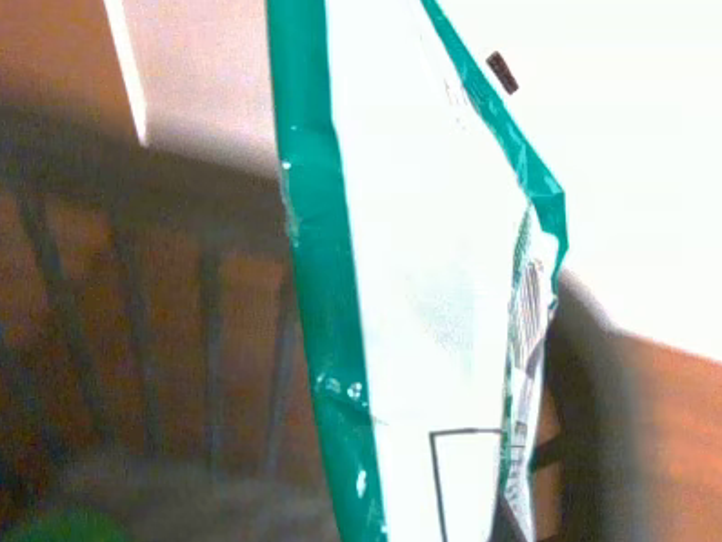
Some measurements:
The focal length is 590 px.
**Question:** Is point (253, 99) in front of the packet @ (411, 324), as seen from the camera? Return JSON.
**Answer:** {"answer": false}

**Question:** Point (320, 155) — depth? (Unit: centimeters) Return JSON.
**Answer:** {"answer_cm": 6}

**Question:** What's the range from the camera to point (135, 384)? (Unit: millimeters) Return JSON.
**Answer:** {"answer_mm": 356}

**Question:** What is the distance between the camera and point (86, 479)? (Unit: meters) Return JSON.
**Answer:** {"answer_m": 0.39}

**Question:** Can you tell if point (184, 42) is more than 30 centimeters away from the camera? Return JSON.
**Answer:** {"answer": true}

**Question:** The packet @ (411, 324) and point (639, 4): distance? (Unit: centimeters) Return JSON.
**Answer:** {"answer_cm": 39}

